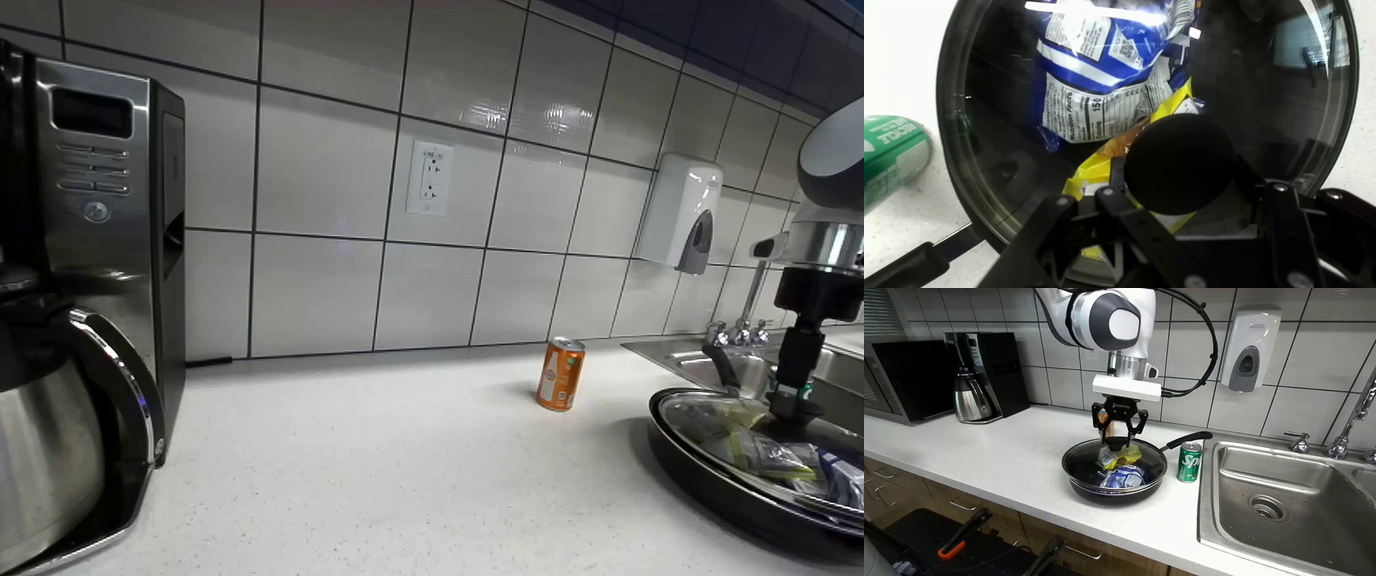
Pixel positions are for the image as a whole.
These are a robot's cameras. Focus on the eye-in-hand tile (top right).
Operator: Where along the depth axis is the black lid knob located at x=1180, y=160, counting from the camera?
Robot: Somewhere near 15.1 centimeters.
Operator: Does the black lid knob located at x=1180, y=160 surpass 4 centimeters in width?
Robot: yes
